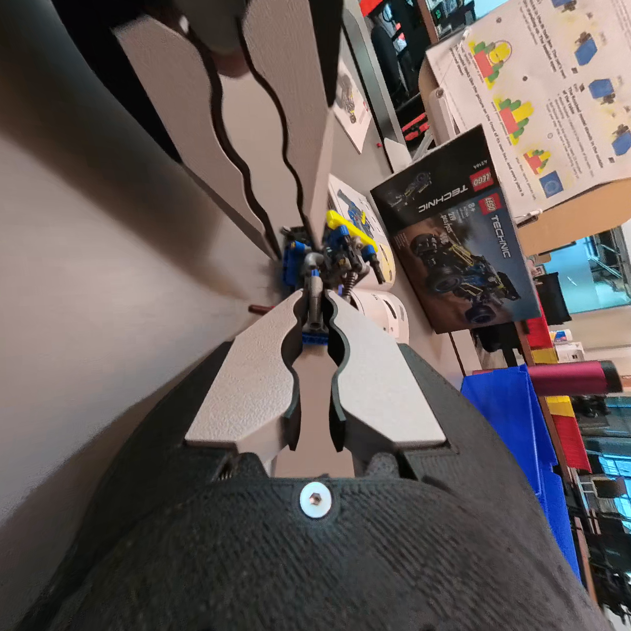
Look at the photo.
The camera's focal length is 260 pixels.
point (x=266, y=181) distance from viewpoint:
22 cm
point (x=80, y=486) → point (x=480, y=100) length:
57 cm
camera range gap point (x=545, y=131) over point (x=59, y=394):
28 cm
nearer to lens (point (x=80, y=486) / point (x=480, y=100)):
point (x=80, y=486)
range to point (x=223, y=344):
9 cm
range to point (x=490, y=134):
39 cm
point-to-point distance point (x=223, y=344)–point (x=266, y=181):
17 cm
